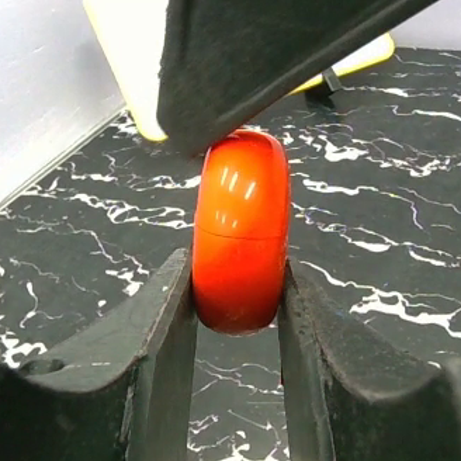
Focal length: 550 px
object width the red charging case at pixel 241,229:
20 mm.
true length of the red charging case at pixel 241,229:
46 mm.
